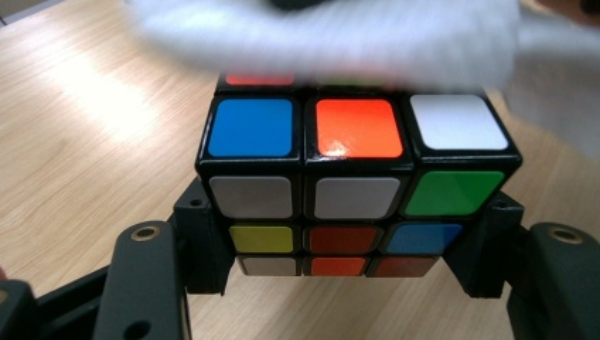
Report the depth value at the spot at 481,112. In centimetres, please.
6.8 centimetres

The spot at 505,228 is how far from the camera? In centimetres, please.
7.1 centimetres

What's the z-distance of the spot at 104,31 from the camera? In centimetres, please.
31.7 centimetres

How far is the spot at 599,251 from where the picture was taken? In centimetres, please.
6.1 centimetres

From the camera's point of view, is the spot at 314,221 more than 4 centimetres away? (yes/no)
yes

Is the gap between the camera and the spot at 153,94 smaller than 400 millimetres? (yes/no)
yes

